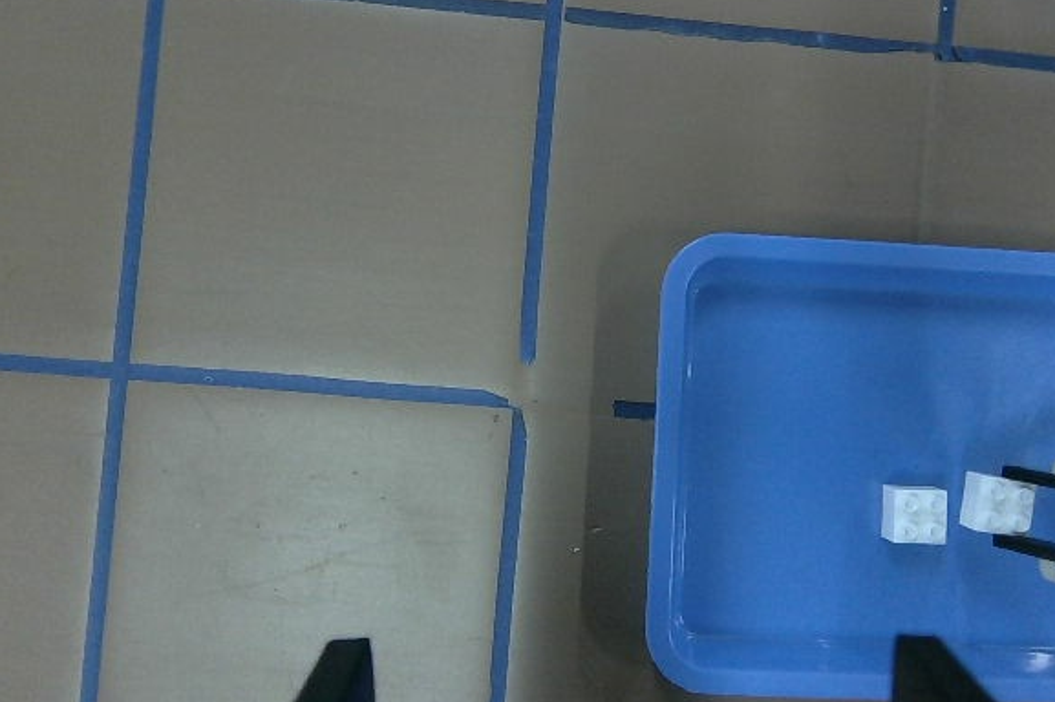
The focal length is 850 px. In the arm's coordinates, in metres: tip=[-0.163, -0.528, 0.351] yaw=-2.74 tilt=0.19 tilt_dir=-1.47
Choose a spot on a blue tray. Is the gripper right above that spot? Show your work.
Blue tray: at (832, 370)
Going straight down, the gripper lands at: (564, 476)
Offset right in the image ≈ 0.169 m
Offset up in the image ≈ 0.062 m
Image right, in the arm's axes = (cos(yaw), sin(yaw)) = (cos(-2.74), sin(-2.74)) = (-0.920, -0.391)
Image up, in the arm's axes = (-sin(yaw), cos(yaw)) = (0.391, -0.920)
Move = offset right * image right + offset up * image up = 0.169 * (-0.920, -0.391) + 0.062 * (0.391, -0.920) = (-0.131, -0.123) m
New position = tip + move = (-0.163, -0.528) + (-0.131, -0.123) = (-0.294, -0.651) m
Length of the move = sqrt((-0.131)^2 + (-0.123)^2) = 0.180 m
Lined up (within 0.02 m)? 0.180 >= 0.02, so no
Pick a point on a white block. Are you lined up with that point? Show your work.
White block: at (915, 512)
Going straight down, the gripper lands at: (564, 476)
Offset right in the image ≈ 0.208 m
Offset up in the image ≈ -0.024 m
Image right, in the arm's axes = (cos(yaw), sin(yaw)) = (cos(-2.74), sin(-2.74)) = (-0.920, -0.391)
Image up, in the arm's axes = (-sin(yaw), cos(yaw)) = (0.391, -0.920)
Move = offset right * image right + offset up * image up = 0.208 * (-0.920, -0.391) + (-0.024) * (0.391, -0.920) = (-0.201, -0.059) m
New position = tip + move = (-0.163, -0.528) + (-0.201, -0.059) = (-0.364, -0.587) m
Length of the move = sqrt((-0.201)^2 + (-0.059)^2) = 0.209 m
Lined up (within 0.02 m)? 0.209 >= 0.02, so no
